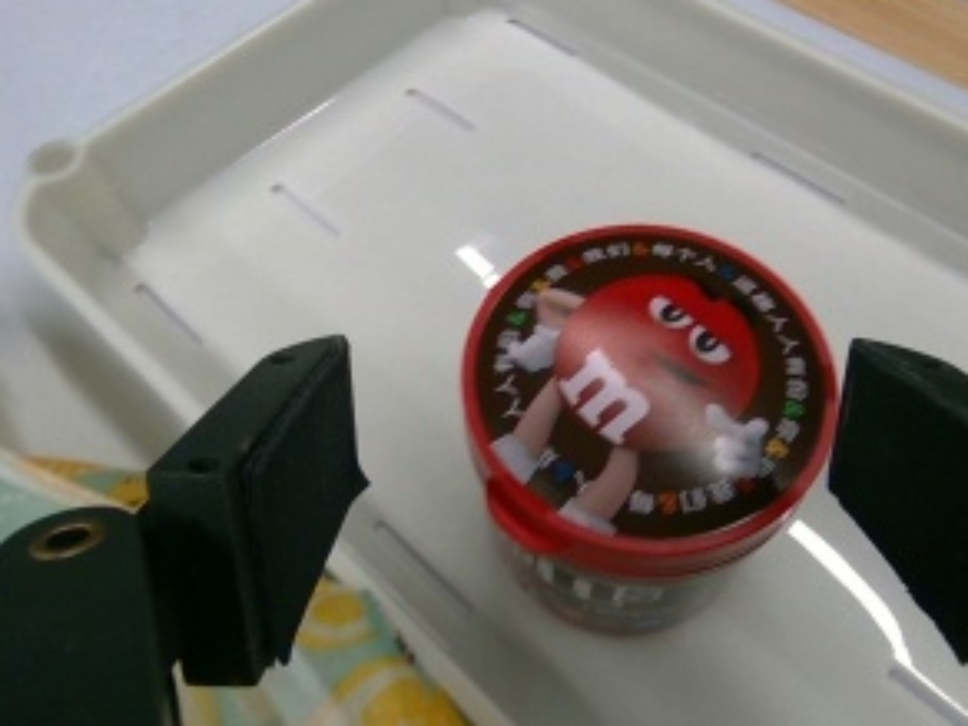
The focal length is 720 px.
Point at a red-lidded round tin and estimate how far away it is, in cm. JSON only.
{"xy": [648, 382], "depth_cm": 11.8}
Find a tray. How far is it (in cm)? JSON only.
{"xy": [479, 107], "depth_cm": 26.3}
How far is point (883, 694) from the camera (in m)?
0.163
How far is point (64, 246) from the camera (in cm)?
21.0
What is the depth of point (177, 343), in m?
0.217
